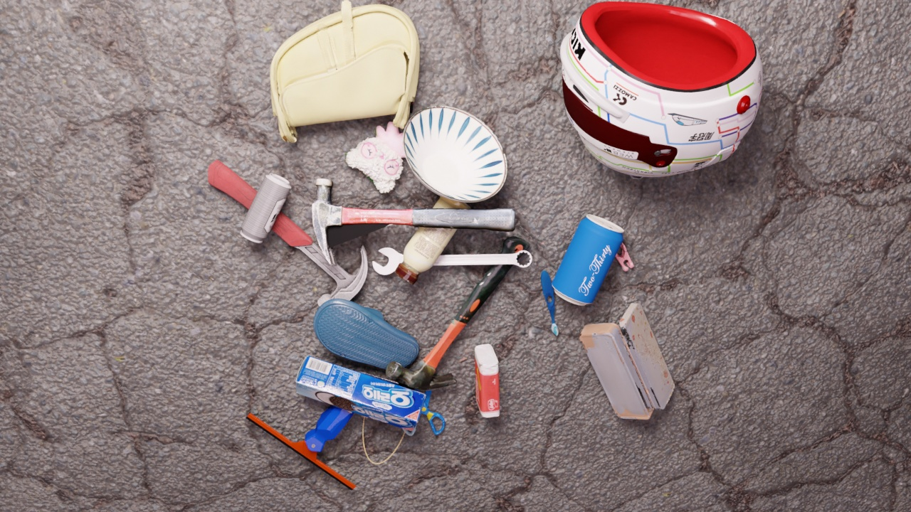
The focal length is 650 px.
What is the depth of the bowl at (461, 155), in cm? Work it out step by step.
Edges: (405, 155), (505, 155)
Actual size across the view ≈ 15.9 cm
Size in pixels = 505 - 405 = 100 px
Depth = focal length * actual size / size in pixels = 650 * 15.9 / 100 = 103.3 cm
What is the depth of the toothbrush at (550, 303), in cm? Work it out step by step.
Edges: (543, 270), (558, 335)
Actual size across the view ≈ 12.1 cm
Size in pixels = sqrt((558 - 543)^2 + (335 - 270)^2) = 67 px
Depth = focal length * actual size / size in pixels = 650 * 12.1 / 67 = 117.4 cm
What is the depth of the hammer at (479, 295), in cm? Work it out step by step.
Edges: (529, 245), (400, 384)
Actual size across the view ≈ 33.7 cm
Size in pixels = sqrt((529 - 400)^2 + (384 - 245)^2) = 190 px
Depth = focal length * actual size / size in pixels = 650 * 33.7 / 190 = 115.3 cm
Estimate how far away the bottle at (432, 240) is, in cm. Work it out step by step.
Edges: (457, 201), (402, 279)
Actual size across the view ≈ 15.9 cm
Size in pixels = sqrt((457 - 402)^2 + (279 - 201)^2) = 95 px
Depth = focal length * actual size / size in pixels = 650 * 15.9 / 95 = 108.8 cm
